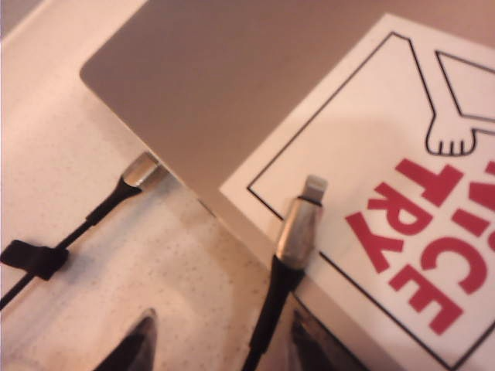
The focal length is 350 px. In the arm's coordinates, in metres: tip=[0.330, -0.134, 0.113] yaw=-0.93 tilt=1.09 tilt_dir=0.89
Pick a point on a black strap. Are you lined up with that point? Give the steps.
Black strap: at (40, 260)
Spot straight below the gripper: (264, 341)
Offset right in the picture ~ -0.098 m
Offset up in the picture ~ 0.034 m
Picture right, in the arm's axes = (cos(yaw), sin(yaw)) = (cos(-0.93), sin(-0.93)) = (0.598, -0.802)
Picture up, in the arm's axes = (-sin(yaw), cos(yaw)) = (0.802, 0.598)
Move = offset right * picture right + offset up * picture up = -0.098 * (0.598, -0.802) + 0.034 * (0.802, 0.598) = (-0.031, 0.099) m
Goal = tip + move = (0.330, -0.134) + (-0.031, 0.099) = (0.299, -0.035) m
Distance to move = sqrt((-0.031)**2 + 0.099**2) = 0.104 m
Lined up (within 0.02 m)? 0.104 >= 0.02, so no
